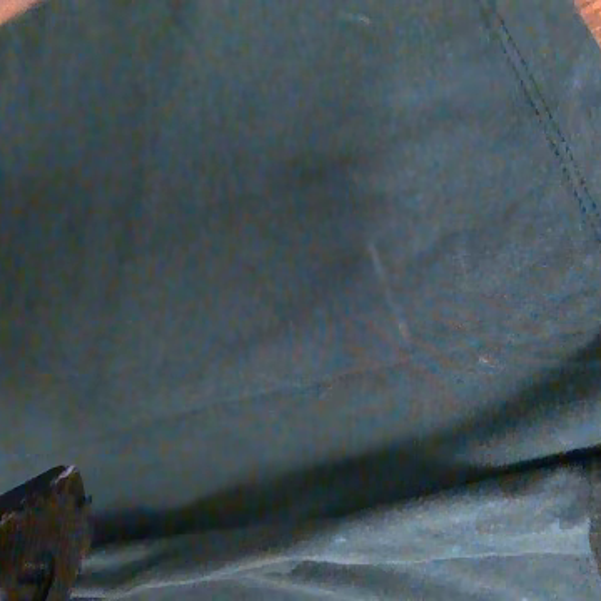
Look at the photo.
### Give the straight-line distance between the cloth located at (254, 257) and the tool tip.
About 0.142 m.

